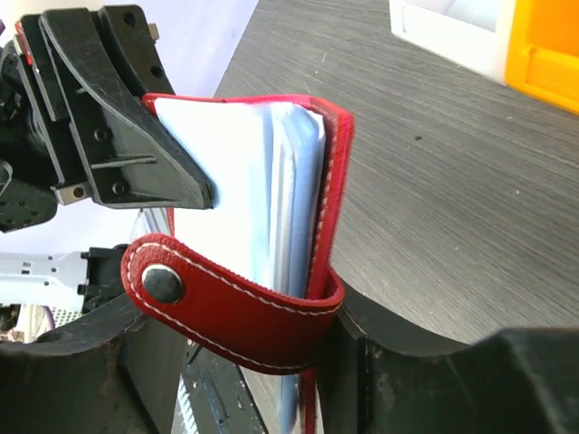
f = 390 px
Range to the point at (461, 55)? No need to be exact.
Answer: 11 inches
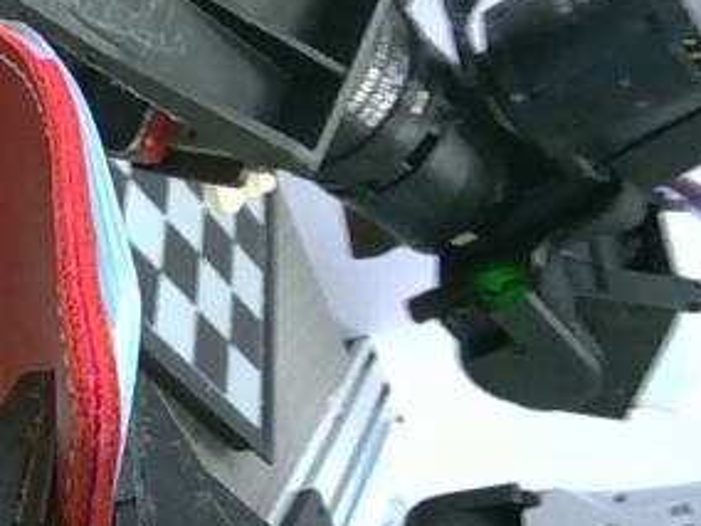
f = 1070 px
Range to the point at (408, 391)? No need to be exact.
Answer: 34 inches
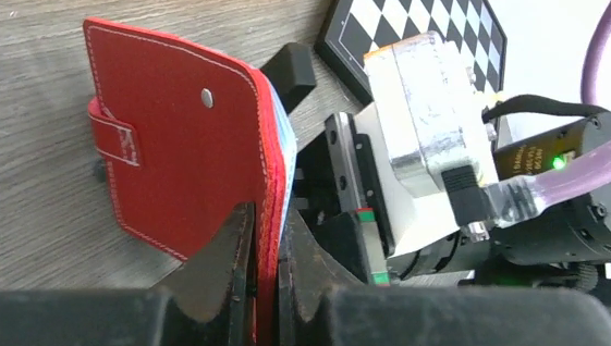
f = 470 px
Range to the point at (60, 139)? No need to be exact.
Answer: 9 inches
